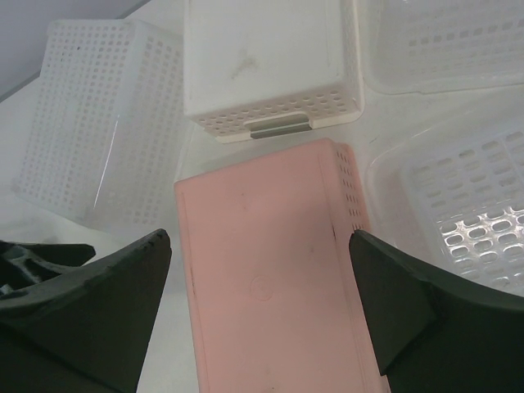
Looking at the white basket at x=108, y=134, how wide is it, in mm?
~235 mm.
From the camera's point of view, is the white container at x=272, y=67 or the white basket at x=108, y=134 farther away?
The white basket.
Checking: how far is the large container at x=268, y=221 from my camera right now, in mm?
~318 mm.
